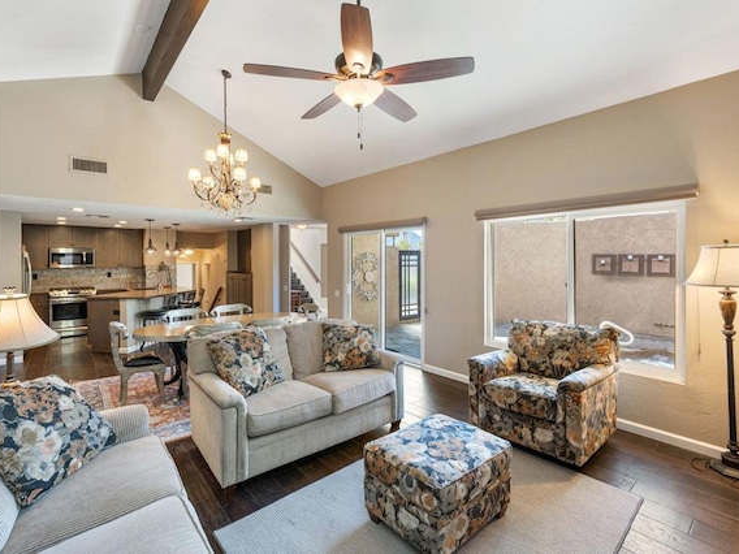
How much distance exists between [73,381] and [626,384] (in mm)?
6238

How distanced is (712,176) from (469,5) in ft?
7.65

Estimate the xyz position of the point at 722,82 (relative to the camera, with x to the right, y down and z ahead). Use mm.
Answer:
(2714, -1498, 2959)

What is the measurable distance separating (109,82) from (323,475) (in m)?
5.23

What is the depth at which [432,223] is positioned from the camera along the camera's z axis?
5.09 m

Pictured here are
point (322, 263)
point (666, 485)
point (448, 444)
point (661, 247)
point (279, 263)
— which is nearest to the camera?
point (448, 444)

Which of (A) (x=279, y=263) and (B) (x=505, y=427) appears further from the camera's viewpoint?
(A) (x=279, y=263)

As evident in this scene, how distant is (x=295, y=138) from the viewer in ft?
18.0

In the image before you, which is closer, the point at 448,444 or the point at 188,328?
the point at 448,444

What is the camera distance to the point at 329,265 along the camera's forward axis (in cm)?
679

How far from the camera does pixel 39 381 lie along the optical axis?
1891mm

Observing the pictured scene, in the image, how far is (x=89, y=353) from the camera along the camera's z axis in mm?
6103

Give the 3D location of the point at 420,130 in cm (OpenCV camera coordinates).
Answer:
(62, -180, 460)

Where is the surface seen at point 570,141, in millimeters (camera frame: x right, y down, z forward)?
(2008, -1364, 3797)

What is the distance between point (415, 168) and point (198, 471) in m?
4.39

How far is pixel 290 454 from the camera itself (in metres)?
2.65

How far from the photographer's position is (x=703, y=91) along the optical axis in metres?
3.04

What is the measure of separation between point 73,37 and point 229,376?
3708mm

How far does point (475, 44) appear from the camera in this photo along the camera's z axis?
3.19 metres

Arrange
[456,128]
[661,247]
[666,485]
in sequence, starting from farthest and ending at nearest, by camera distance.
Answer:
[456,128] > [661,247] > [666,485]

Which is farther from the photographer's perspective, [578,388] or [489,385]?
[489,385]

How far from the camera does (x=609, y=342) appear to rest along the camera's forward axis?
3129 mm

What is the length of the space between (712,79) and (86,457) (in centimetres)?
488
